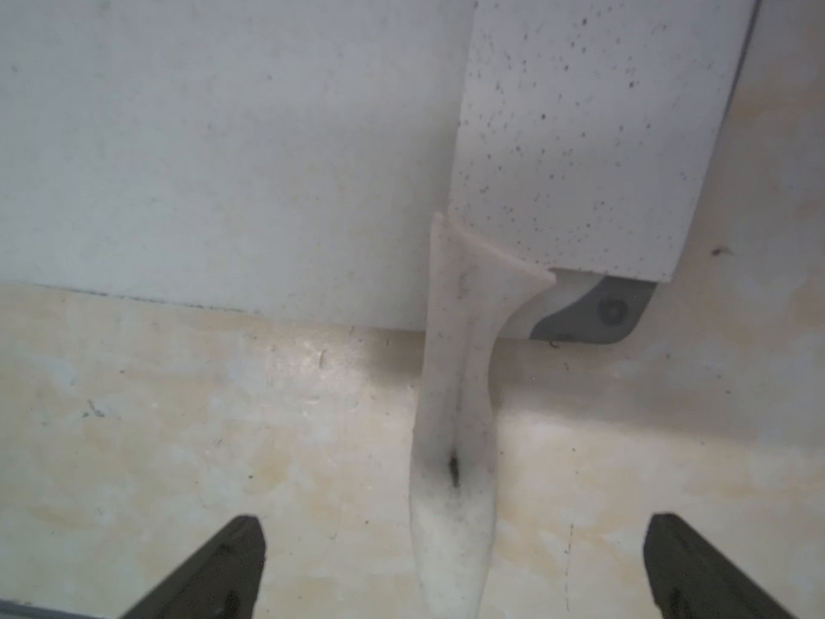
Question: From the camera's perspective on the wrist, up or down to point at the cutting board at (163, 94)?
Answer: Up

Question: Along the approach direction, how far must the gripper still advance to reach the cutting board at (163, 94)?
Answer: 54 millimeters

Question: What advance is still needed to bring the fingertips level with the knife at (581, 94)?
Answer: 41 millimeters

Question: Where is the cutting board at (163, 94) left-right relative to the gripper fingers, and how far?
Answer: 79 millimeters left

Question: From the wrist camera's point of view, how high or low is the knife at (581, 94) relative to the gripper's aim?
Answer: 82 millimeters up

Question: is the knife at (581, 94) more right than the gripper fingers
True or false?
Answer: True

